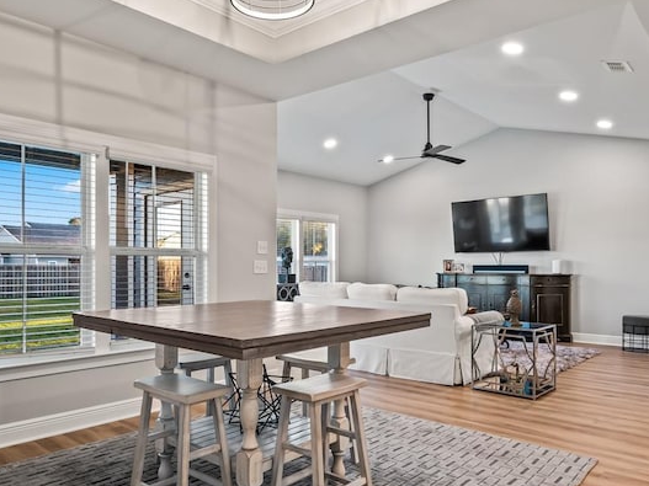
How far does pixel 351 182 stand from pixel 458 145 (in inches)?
84.2

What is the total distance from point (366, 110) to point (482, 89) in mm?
1679

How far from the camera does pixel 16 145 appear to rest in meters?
3.43

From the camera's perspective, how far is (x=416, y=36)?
141 inches

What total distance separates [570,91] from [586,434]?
12.0ft

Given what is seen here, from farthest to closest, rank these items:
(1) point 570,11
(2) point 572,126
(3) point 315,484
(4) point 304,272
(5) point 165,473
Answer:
(4) point 304,272
(2) point 572,126
(1) point 570,11
(5) point 165,473
(3) point 315,484

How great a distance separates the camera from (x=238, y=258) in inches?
183

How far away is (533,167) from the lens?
27.0 feet

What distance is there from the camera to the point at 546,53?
454cm

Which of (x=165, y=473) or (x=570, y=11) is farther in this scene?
(x=570, y=11)

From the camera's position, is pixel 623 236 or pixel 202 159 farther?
pixel 623 236

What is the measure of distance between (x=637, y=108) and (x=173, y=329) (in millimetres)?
5515

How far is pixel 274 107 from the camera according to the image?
16.4 ft

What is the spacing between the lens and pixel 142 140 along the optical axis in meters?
4.01

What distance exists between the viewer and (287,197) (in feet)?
29.1

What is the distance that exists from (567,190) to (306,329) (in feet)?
23.2

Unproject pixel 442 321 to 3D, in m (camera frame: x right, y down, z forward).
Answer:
(1.13, 0.75, 4.87)

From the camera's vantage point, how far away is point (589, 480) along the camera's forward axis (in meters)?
2.70

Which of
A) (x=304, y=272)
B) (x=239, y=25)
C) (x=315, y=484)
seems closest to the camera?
(x=315, y=484)

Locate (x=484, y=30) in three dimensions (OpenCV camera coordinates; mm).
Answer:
(1065, -1413, 3460)

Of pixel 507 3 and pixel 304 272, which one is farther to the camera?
pixel 304 272

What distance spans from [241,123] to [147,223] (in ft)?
4.19

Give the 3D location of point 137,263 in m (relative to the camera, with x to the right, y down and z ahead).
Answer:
(-1.44, 0.16, 4.04)
